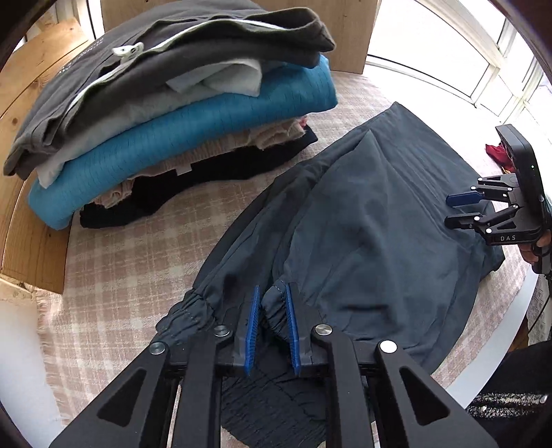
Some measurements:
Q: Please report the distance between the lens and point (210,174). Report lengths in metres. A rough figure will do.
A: 0.20 m.
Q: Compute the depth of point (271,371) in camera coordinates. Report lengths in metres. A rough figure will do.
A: 0.12 m.
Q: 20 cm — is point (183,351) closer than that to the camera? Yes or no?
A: Yes.
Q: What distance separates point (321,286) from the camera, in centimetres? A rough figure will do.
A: 15 cm.
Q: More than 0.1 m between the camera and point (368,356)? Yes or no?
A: No.
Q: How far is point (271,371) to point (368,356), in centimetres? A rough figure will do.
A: 8 cm.
